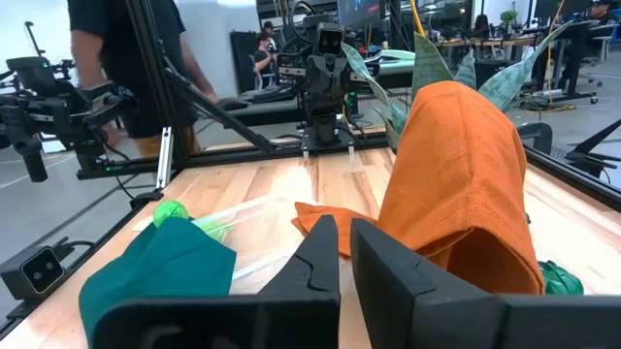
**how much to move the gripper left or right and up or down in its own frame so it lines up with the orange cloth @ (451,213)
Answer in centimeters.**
To line the gripper up with the orange cloth @ (451,213) in its own frame, it should move 6.4 cm to the right and 2.1 cm down.

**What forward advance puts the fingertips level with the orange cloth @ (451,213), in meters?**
About 0.054 m, forward only.

